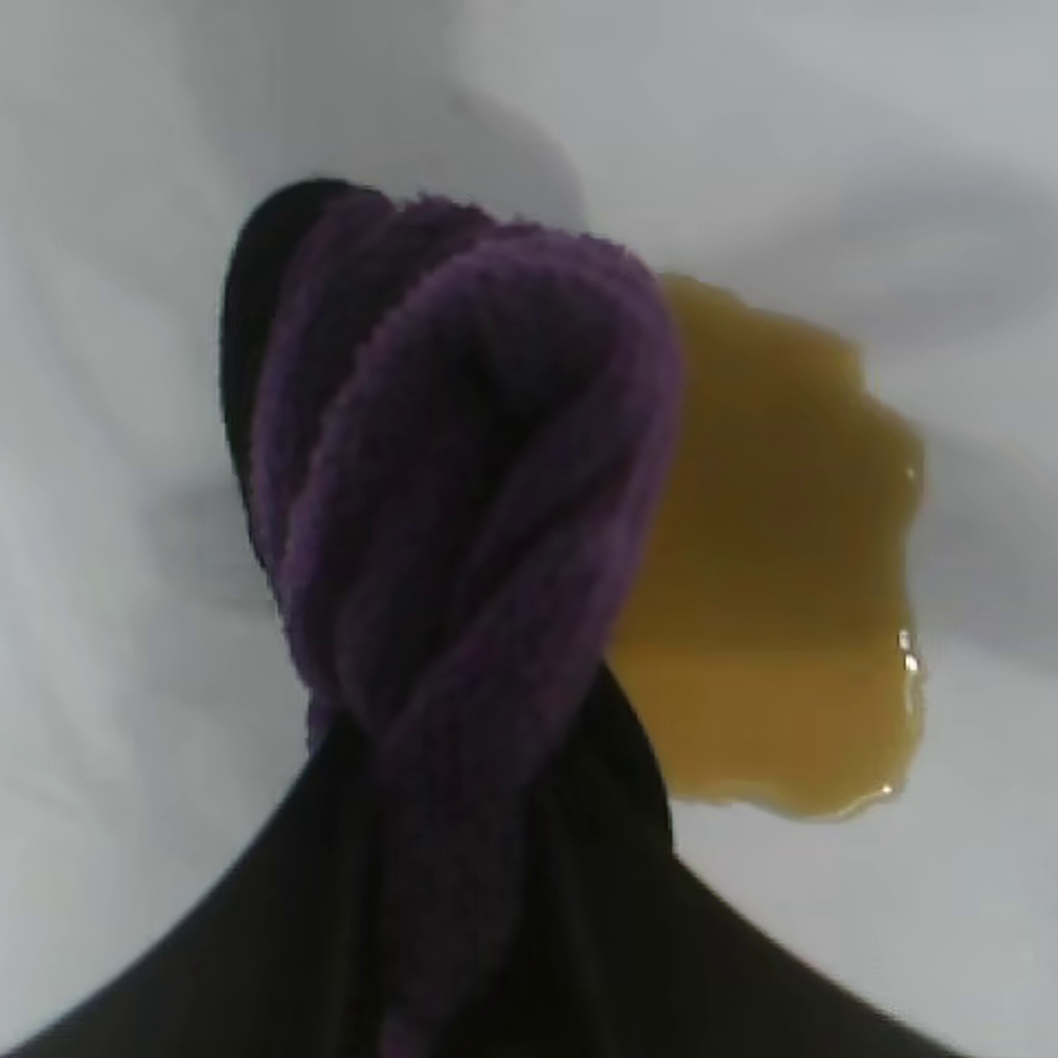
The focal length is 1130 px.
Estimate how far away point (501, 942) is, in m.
0.095
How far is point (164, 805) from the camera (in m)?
0.199
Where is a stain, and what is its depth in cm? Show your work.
Position in the image: (792, 620)
Opposite edges: (749, 804), (817, 328)
Apparent size = √((817 − 749)² + (804 − 328)²) = 481 px
Physical size ≈ 6.5 cm
Depth = focal length × physical size / apparent size = 1130 × 6.5 / 481 = 15.3 cm
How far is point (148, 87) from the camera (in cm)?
16.8
